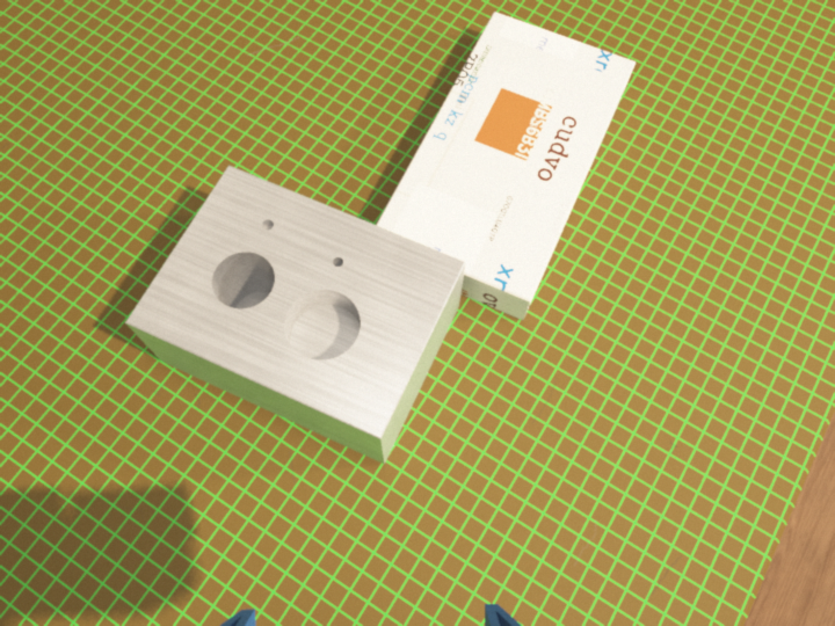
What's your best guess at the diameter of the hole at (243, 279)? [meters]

0.026

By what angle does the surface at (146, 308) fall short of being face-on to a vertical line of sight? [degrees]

0

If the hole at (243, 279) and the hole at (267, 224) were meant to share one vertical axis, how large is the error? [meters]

0.027

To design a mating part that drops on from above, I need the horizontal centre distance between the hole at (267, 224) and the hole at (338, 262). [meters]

0.035

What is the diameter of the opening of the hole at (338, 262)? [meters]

0.005

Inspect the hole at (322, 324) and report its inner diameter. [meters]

0.031

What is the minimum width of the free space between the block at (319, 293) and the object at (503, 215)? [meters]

0.006

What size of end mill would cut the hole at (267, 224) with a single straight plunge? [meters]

0.005

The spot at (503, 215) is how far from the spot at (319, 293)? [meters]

0.098

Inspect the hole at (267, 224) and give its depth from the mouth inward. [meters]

0.005

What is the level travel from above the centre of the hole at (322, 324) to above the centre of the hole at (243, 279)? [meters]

0.039

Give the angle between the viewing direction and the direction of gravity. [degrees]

23

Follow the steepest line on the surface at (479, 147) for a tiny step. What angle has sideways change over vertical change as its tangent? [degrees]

90

